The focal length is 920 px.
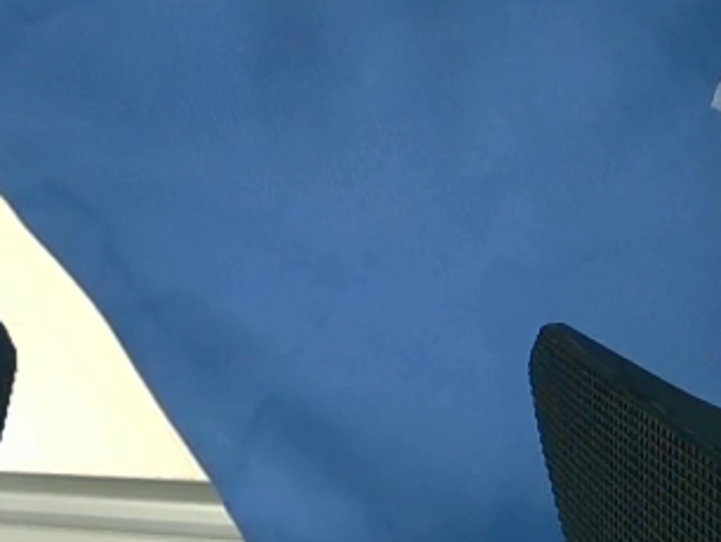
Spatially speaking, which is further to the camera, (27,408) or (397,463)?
(27,408)

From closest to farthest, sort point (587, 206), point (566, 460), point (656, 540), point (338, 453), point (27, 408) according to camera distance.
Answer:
point (656, 540) < point (566, 460) < point (587, 206) < point (338, 453) < point (27, 408)

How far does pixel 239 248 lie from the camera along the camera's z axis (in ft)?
0.886

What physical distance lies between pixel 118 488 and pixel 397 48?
0.215m

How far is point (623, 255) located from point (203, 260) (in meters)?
0.119

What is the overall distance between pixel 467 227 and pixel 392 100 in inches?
1.63

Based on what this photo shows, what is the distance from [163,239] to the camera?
0.897ft

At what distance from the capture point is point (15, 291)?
310mm

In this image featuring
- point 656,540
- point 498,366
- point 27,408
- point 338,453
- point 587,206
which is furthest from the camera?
point 27,408

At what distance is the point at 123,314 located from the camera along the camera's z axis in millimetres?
290

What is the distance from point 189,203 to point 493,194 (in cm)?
8.7

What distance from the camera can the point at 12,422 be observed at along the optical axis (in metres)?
0.348

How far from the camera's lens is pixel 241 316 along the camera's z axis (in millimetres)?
283

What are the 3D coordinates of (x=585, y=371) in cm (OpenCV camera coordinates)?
(3.0, 1.3, 12.7)

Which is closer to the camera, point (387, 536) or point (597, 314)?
point (597, 314)

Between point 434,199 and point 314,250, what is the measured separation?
39mm

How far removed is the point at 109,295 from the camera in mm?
287

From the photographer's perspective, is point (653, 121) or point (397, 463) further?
point (397, 463)

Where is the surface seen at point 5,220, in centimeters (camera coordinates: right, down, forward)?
(-11.7, -1.7, 29.3)

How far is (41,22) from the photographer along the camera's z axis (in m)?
0.241

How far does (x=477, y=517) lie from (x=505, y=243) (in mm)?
105

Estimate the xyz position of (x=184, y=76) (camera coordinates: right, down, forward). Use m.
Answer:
(-0.047, -0.052, 0.243)

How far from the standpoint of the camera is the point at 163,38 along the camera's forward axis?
237mm
